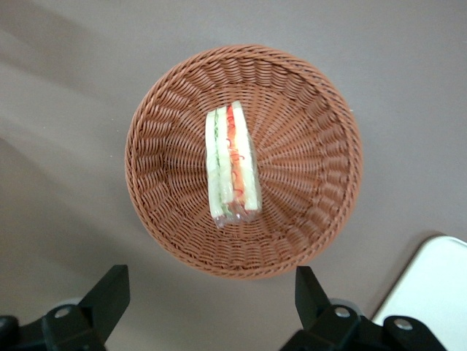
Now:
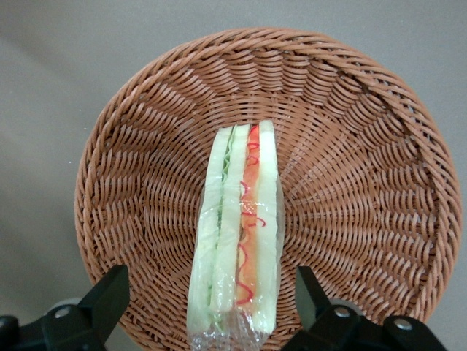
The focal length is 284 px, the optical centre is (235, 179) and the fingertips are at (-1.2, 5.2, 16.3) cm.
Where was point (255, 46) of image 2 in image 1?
[220, 58]
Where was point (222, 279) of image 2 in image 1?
[225, 187]
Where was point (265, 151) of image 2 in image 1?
[237, 119]
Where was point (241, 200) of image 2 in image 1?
[229, 148]
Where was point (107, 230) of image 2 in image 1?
[148, 192]
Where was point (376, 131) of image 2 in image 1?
[304, 95]
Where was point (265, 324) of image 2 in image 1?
[252, 204]
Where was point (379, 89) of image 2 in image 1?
[296, 70]
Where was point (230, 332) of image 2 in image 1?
[235, 212]
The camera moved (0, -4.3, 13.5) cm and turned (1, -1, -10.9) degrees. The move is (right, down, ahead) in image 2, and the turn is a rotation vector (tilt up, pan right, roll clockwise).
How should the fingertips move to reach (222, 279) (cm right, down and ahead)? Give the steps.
Same point in image 1: (225, 187)
Lens distortion: small
Without the rotation = (225, 187) rotated by (-1, 1, 10.9) degrees = (228, 190)
Disparity in y = 190 - 279 = -89 px
Pixels from centre = 190 - 179 = 11 px
Depth = (focal length × move down - pixels from centre × move ahead) / disparity = (284 × (-4.3) - 11 × 13.5) / (-89) = (-1221.2 - 148.5) / (-89) = -1369.7 / (-89) = 15.4 cm
Right of the camera = (x - centre x) × depth / focal length = (222 - 235) × 15.4 / 284 = -0.7 cm
Down from the camera = (y - centre y) × depth / focal length = (279 - 179) × 15.4 / 284 = 5.4 cm
Offset = (right, down, depth) - fingertips = (-0.7, 5.4, 15.4) - (-1.2, 5.2, 16.3) = (0.5, 0.2, -0.9) cm
Between the fingers? yes
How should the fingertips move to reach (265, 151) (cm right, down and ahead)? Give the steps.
Same point in image 1: (237, 119)
Lens distortion: small
Without the rotation = (237, 119) rotated by (-1, 1, 10.9) degrees = (253, 126)
Disparity in y = 126 - 151 = -25 px
Pixels from centre = 126 - 179 = -53 px
Depth = (focal length × move down - pixels from centre × move ahead) / disparity = (284 × (-4.3) - (-53) × 13.5) / (-25) = (-1221.2 - (-715.5)) / (-25) = -505.7 / (-25) = 20.2 cm
Right of the camera = (x - centre x) × depth / focal length = (265 - 235) × 20.2 / 284 = 2.1 cm
Down from the camera = (y - centre y) × depth / focal length = (151 - 179) × 20.2 / 284 = -2.0 cm
Offset = (right, down, depth) - fingertips = (2.1, -2.0, 20.2) - (-1.2, 5.2, 16.3) = (3.3, -7.2, 3.9) cm
Between the fingers? no
